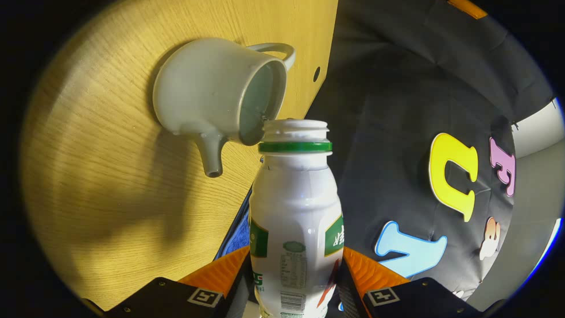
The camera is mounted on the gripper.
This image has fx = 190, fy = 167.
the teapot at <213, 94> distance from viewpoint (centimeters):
7
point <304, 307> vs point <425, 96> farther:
point <425, 96>
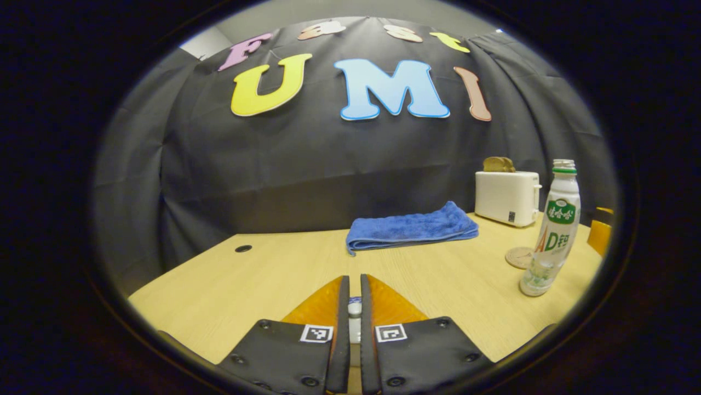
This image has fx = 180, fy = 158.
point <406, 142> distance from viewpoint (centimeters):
50
